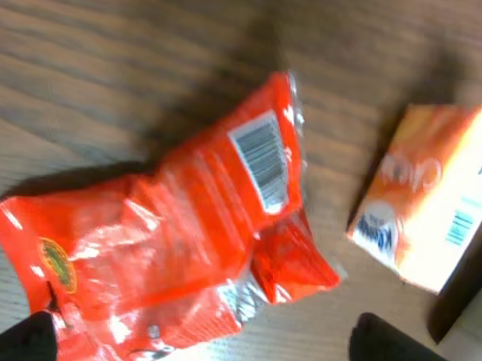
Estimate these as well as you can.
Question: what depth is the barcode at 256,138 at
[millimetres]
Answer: 154

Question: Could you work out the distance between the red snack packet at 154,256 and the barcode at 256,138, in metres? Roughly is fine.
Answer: 0.06

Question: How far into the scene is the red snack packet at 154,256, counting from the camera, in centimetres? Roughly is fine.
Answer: 16

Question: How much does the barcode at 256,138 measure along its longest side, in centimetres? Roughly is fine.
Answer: 4

